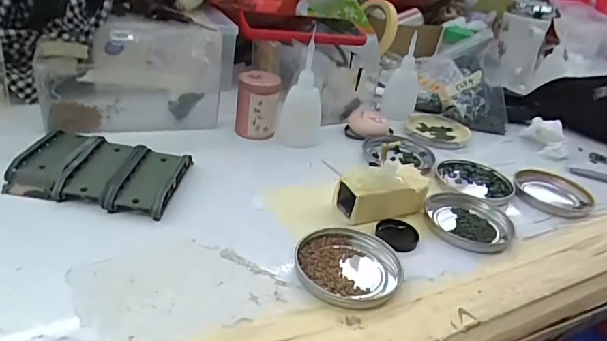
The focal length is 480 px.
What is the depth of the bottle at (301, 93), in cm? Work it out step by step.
Opposite edges: (316, 25), (294, 147)
True span ≈ 13.5 cm
Span in the image = √((316 - 294)² + (147 - 25)²) = 124 px
Depth = focal length · true span / span in the image = 480 · 13.5 / 124 = 52.3 cm
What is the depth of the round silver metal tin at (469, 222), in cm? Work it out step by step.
Opposite edges: (423, 206), (515, 236)
True span ≈ 8.7 cm
Span in the image = √((515 - 423)² + (236 - 206)²) = 97 px
Depth = focal length · true span / span in the image = 480 · 8.7 / 97 = 43.1 cm
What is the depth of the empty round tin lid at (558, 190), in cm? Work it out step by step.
Opposite edges: (512, 180), (594, 207)
True span ≈ 9.1 cm
Span in the image = √((594 - 512)² + (207 - 180)²) = 86 px
Depth = focal length · true span / span in the image = 480 · 9.1 / 86 = 50.8 cm
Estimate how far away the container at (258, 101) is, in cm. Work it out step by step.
Opposite edges: (260, 70), (255, 140)
True span ≈ 7.6 cm
Span in the image = √((260 - 255)² + (140 - 70)²) = 70 px
Depth = focal length · true span / span in the image = 480 · 7.6 / 70 = 52.1 cm
